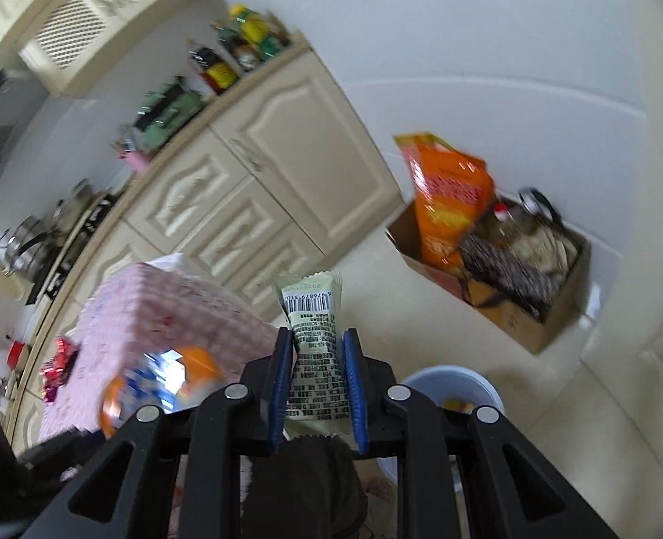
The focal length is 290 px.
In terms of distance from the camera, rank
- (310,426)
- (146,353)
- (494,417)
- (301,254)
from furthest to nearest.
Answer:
(301,254) → (146,353) → (310,426) → (494,417)

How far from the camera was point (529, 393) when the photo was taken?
57.7 cm

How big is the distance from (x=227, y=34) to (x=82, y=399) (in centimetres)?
112.0

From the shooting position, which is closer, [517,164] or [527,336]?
[517,164]

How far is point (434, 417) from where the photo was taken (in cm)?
6.9

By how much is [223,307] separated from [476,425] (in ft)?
1.485

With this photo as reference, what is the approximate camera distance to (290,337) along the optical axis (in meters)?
0.119

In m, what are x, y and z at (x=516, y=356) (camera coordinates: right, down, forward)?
(0.502, 0.235, 0.654)

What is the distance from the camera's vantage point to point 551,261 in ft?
1.592

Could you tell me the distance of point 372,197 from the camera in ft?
3.746

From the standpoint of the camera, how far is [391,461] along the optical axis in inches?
18.15

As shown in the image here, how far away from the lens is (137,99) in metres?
0.979

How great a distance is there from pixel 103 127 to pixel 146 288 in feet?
4.152

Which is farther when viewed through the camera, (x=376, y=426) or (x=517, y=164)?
(x=517, y=164)

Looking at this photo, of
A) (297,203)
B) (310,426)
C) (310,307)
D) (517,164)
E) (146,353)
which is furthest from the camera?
(297,203)

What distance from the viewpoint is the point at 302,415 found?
104 millimetres

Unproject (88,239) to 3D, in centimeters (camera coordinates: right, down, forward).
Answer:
(-108.2, -13.0, 97.1)

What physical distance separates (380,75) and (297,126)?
1.119 ft

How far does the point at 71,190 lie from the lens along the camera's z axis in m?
1.006

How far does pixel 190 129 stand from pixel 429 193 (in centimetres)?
72.3

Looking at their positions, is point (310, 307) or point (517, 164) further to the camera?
point (517, 164)

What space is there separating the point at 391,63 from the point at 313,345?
69.9 centimetres

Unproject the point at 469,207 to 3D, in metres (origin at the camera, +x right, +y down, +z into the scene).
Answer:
(0.350, -0.155, 0.674)
